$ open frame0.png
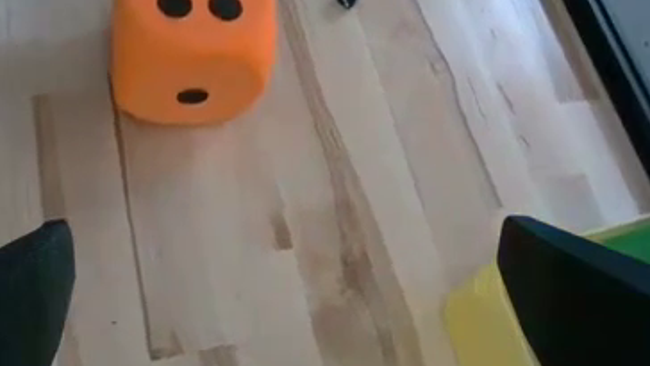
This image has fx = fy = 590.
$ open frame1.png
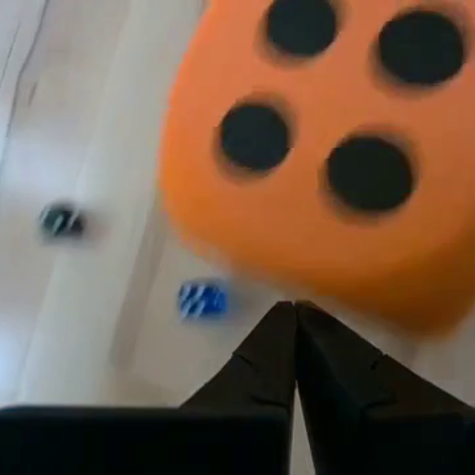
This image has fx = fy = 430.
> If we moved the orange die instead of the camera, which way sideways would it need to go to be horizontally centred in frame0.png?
Right.
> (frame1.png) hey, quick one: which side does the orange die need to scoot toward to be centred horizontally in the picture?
Left.
